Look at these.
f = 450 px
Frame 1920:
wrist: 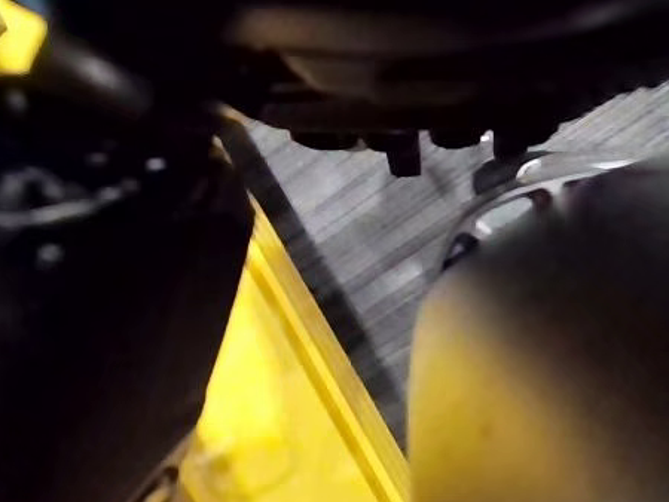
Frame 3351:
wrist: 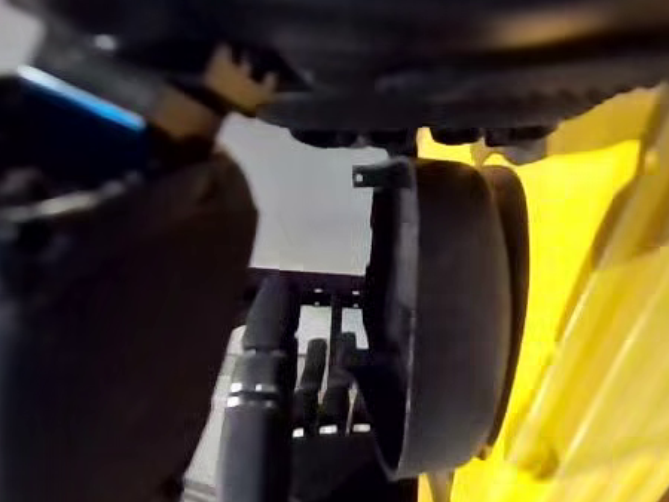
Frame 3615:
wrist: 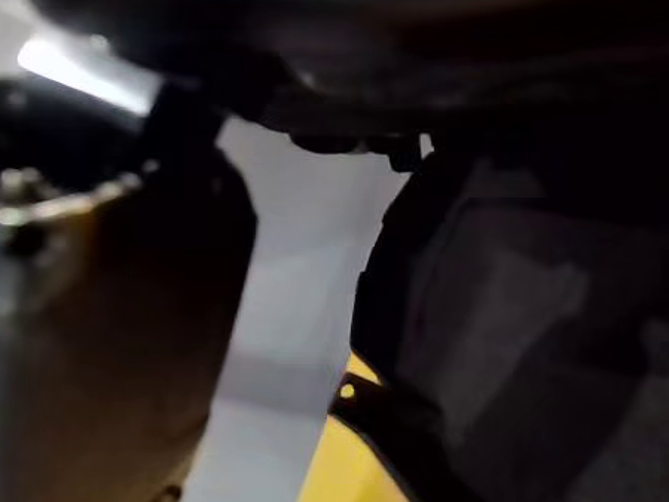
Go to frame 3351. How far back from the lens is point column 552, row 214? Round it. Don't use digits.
five inches
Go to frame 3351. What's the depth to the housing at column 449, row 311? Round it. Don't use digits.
five inches
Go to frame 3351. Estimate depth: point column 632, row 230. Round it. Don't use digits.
four inches
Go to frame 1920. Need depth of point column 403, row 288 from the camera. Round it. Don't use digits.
twenty-eight inches
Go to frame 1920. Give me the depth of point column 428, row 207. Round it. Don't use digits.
twenty-seven inches
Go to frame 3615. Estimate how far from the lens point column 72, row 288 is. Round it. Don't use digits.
two inches
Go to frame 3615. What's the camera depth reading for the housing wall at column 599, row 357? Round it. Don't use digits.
three inches
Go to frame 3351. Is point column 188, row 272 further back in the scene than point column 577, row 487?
no
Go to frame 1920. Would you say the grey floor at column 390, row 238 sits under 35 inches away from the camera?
yes
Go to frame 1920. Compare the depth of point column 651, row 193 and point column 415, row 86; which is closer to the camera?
point column 415, row 86
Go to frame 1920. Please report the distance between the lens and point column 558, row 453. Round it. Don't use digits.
three inches
